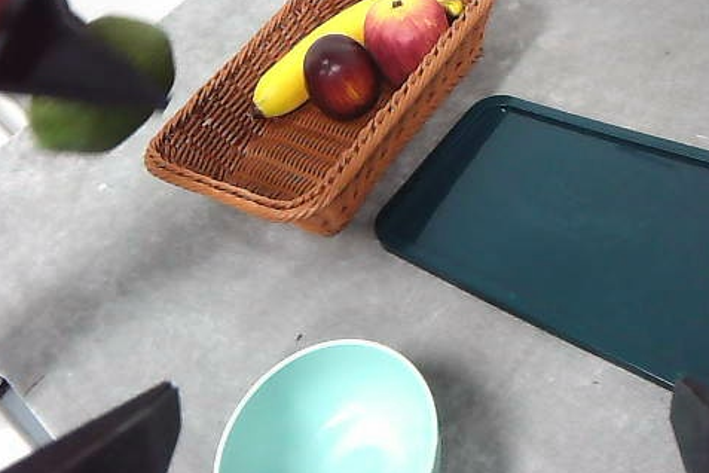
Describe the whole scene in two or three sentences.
A grey surface holds a brown woven basket with fruit in it, a dark teal tray and a pale mint-green bowl. Dark gripper parts show at the edges of the view, and a blurry green object is close to the camera at the upper left.
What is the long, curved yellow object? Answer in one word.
Banana
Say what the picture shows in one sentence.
The picture shows a basket of fruit, a dark tray and a light green bowl on a grey surface, seen from a gripper-mounted camera.
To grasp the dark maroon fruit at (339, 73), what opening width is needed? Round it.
7 cm
